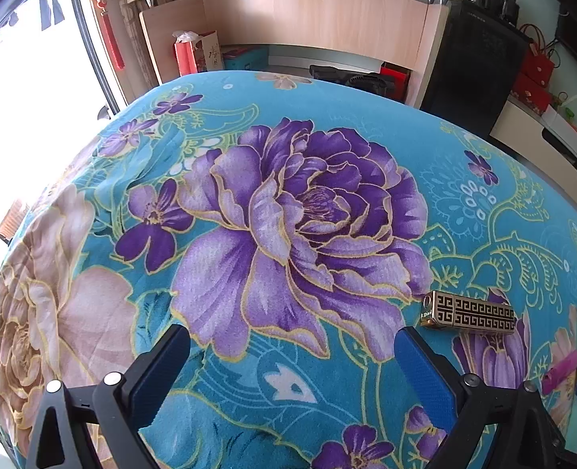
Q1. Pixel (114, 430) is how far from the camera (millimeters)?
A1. Roughly 37 mm from the viewpoint.

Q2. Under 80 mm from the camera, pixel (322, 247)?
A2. No

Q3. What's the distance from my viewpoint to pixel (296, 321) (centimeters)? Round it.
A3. 13 cm, roughly.

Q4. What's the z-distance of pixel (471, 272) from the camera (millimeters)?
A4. Around 143 mm.

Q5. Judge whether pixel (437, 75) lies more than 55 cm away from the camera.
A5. Yes

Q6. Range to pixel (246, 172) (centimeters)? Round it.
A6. Maybe 19 cm.

